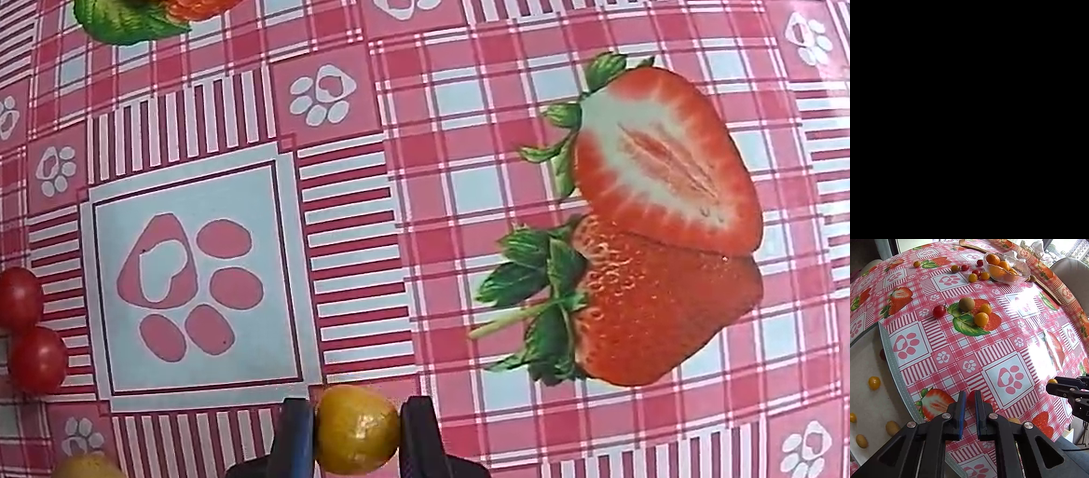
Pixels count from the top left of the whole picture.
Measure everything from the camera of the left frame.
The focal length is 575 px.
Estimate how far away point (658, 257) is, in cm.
13.5
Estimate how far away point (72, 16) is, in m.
0.18
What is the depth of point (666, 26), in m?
0.14
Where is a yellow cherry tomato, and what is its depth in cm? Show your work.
Position in the image: (356, 431)
Opposite edges: (358, 384), (358, 477)
Size in the image = 477 - 384 = 93 px
Real size ≈ 2.0 cm
Distance = focal length · real size / size in the image = 575 · 2.0 / 93 = 12.4 cm
